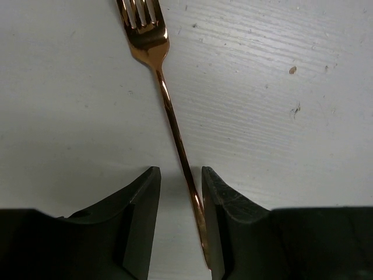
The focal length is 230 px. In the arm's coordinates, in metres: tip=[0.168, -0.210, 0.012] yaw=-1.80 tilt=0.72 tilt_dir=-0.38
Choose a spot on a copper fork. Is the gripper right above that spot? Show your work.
Copper fork: pixel (169, 111)
Spot straight below the gripper: (178, 167)
Error right in the image: about -0.006 m
Error up in the image: about 0.036 m
Image right, in the arm's axes = (cos(yaw), sin(yaw)) = (cos(-1.80), sin(-1.80)) = (-0.227, -0.974)
Image up, in the arm's axes = (-sin(yaw), cos(yaw)) = (0.974, -0.227)
Move = error right * image right + error up * image up = -0.006 * (-0.227, -0.974) + 0.036 * (0.974, -0.227) = (0.036, -0.002) m
Goal = tip + move = (0.168, -0.210) + (0.036, -0.002) = (0.204, -0.212) m
Distance to move = sqrt(0.036^2 + (-0.002)^2) = 0.036 m
Lined up (within 0.02 m)? 0.036 >= 0.02, so no
